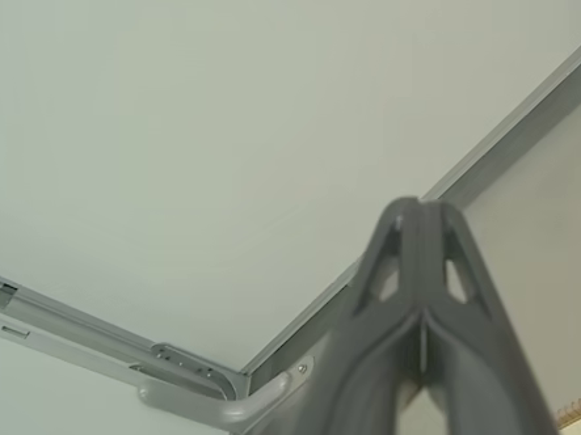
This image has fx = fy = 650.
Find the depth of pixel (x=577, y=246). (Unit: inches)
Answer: 28.6 inches
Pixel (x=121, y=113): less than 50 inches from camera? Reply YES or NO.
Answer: YES
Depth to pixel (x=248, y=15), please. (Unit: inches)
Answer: 30.9 inches
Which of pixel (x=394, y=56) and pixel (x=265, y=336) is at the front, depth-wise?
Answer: Pixel (x=394, y=56)
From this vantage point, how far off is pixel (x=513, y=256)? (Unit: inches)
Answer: 32.3 inches
